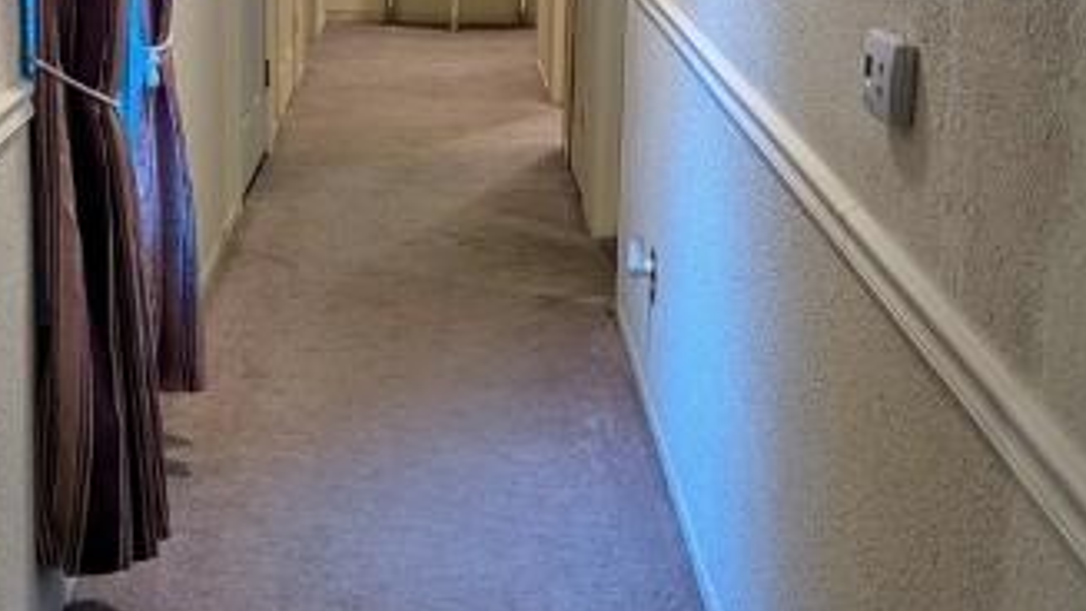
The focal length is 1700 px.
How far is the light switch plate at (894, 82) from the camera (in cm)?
170.9
